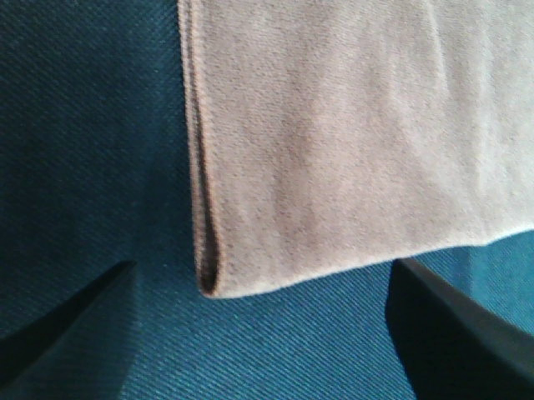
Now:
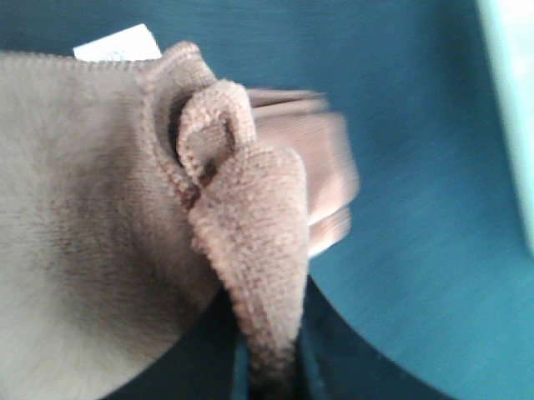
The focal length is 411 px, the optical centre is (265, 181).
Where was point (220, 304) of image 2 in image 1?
on the gripper
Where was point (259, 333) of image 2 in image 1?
moved
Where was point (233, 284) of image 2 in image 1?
moved
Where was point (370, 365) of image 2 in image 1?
on the gripper
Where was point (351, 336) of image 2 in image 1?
on the gripper
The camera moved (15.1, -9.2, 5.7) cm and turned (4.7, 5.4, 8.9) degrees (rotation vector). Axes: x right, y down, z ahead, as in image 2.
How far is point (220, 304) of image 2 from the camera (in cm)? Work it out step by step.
Same point in image 1: it moves with the camera, so can't triangulate
Estimated depth ≈ 9.0 cm
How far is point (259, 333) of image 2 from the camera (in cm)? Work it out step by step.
Same point in image 1: it moved, so can't triangulate
Estimated depth ≈ 7.7 cm
